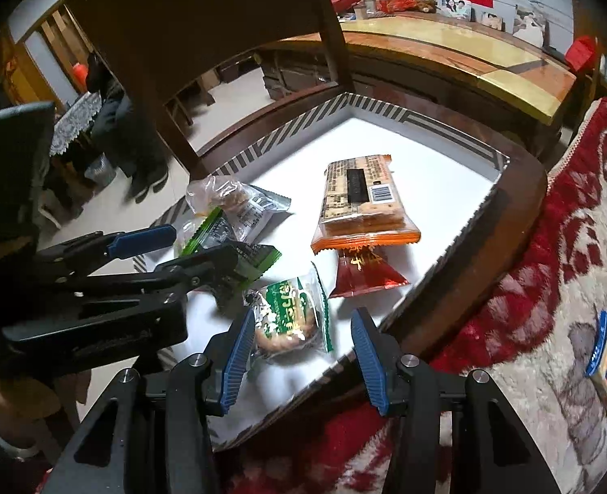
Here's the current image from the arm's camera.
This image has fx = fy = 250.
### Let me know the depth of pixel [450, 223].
About 0.184 meters

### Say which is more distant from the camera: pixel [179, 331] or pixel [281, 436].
Pixel [281, 436]

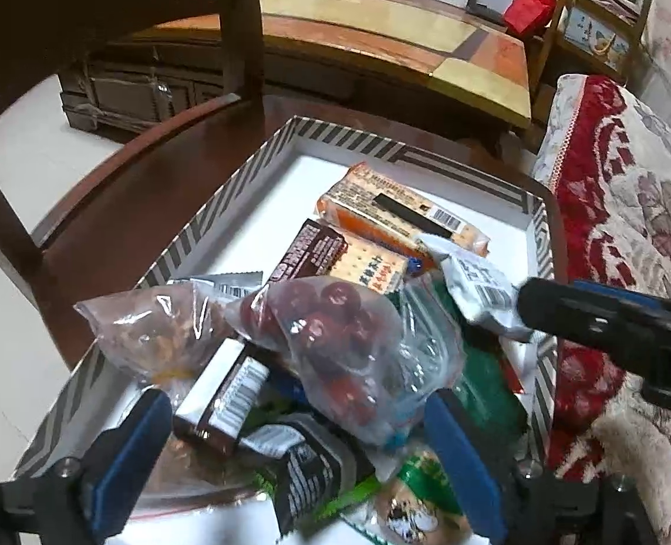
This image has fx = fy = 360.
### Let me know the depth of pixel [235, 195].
About 0.238 meters

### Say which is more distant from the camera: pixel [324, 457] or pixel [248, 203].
Pixel [248, 203]

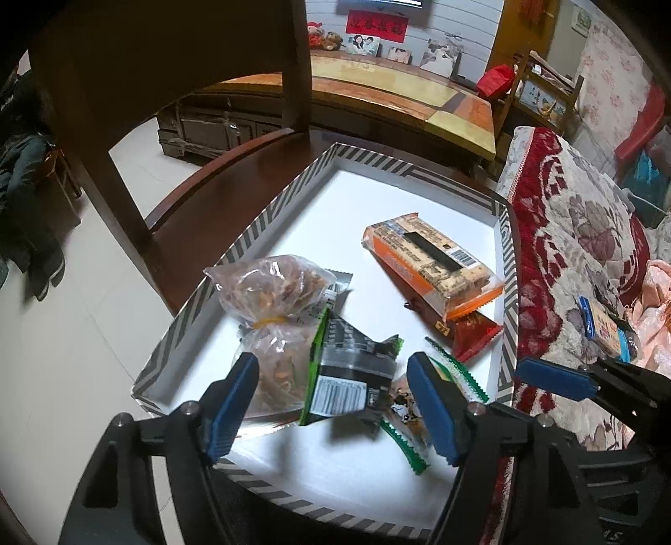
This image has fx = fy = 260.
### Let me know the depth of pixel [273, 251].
About 0.224 meters

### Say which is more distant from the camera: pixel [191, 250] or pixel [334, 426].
Pixel [191, 250]

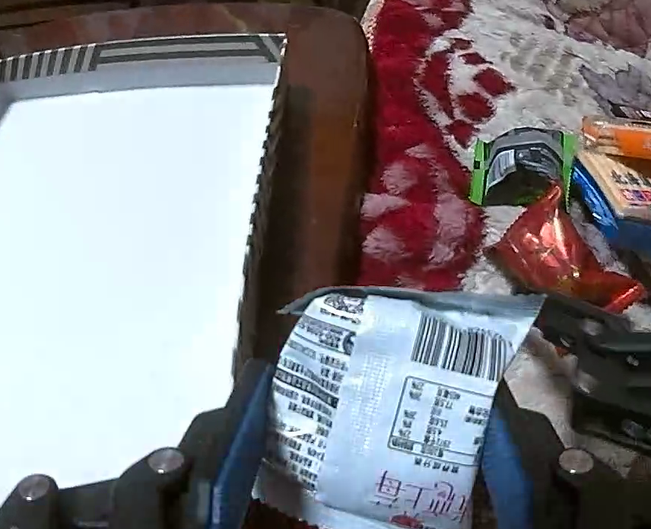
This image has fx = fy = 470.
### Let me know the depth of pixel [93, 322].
About 0.195 meters

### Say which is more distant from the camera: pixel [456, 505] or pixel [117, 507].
Pixel [456, 505]

